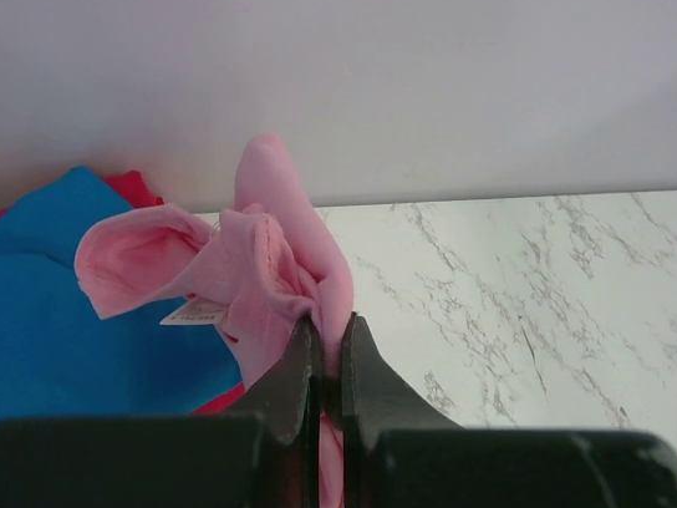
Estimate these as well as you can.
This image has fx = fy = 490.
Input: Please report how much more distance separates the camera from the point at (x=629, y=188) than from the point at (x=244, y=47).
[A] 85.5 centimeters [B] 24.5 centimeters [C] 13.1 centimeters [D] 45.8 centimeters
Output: D
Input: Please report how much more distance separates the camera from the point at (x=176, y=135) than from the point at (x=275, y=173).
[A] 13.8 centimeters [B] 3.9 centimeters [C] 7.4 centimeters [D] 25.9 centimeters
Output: D
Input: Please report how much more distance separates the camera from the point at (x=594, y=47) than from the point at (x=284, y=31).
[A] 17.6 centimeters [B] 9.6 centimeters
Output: B
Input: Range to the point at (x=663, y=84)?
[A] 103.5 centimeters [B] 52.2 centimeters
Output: B
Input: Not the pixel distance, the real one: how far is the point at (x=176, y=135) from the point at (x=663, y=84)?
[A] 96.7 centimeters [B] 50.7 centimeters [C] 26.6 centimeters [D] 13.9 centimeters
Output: B
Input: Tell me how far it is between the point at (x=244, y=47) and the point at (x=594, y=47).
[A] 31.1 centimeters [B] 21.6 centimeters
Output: A
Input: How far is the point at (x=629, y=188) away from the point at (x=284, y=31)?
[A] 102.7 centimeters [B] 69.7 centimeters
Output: B
